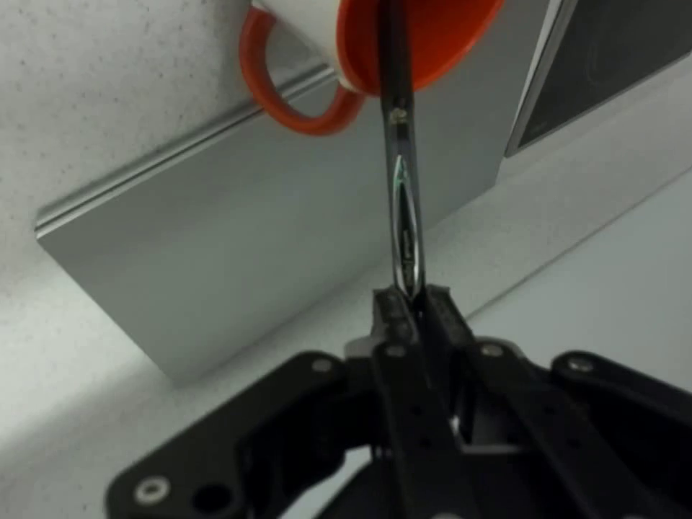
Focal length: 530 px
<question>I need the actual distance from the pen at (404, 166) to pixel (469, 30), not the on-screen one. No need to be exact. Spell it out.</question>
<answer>Seven centimetres.</answer>
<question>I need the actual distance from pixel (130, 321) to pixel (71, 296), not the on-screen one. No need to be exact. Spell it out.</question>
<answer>Four centimetres.</answer>
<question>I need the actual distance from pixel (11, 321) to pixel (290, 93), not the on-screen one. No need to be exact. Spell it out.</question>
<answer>Twenty-one centimetres.</answer>
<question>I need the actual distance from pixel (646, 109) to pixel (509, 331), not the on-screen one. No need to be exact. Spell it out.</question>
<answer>Thirty-seven centimetres.</answer>
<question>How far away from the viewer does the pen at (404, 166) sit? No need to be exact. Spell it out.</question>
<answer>Seventeen centimetres.</answer>
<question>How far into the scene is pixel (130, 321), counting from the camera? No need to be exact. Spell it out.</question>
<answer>Thirty-four centimetres.</answer>
